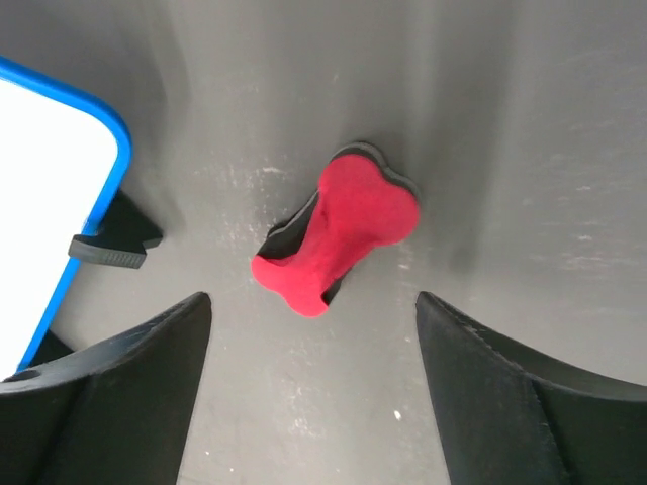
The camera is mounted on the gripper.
Query: Tell me the distance from the viewpoint to pixel [304, 284].
Result: 157 millimetres
Query: From where this photo was taken, how far away is pixel [435, 278]?
Result: 166 millimetres
Query: How much distance separates the camera from pixel [110, 74]?
Result: 169 millimetres
